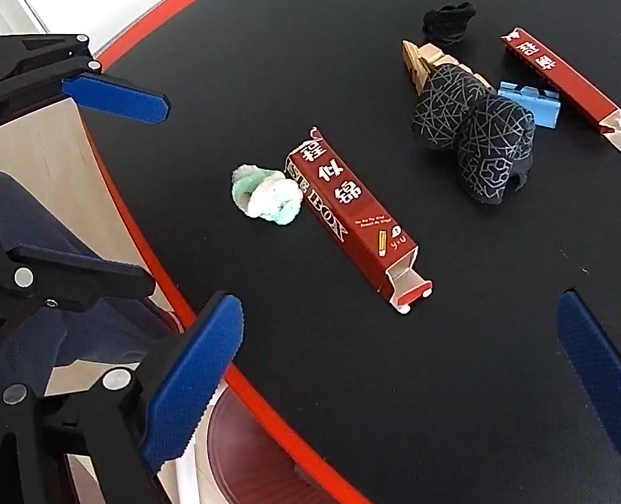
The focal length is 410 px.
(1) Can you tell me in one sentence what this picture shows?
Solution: A black table with a red rim holds red cardboard boxes, a fuzzy pale green and white bundle, and a few other small items, with blue-padded gripper fingers around the edges.
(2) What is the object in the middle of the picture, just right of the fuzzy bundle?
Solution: It is a red cardboard box with white lettering and an open end.
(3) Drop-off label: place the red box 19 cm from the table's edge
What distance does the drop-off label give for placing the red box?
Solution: 19 cm
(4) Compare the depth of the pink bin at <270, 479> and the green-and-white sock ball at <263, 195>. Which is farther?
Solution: The pink bin.
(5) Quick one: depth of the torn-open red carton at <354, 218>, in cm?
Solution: 16.4 centimetres.
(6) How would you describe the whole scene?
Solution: Several small objects are scattered on a black table with a red edge, including red boxes with white lettering, a fluffy green and white bundle, and a black item with a pale web-like line pattern. Black gripper parts with blue pads reach in from the sides. Beyond the table edge on the left, someone's dark-clothed leg and a pinkish bin can be seen.
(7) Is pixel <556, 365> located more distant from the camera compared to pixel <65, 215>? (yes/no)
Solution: No.
